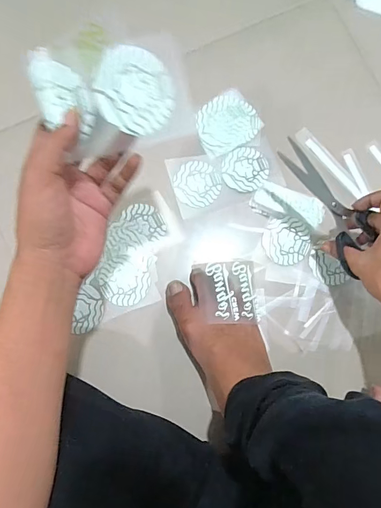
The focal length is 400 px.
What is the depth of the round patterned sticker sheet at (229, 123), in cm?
58.1
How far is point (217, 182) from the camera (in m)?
0.571
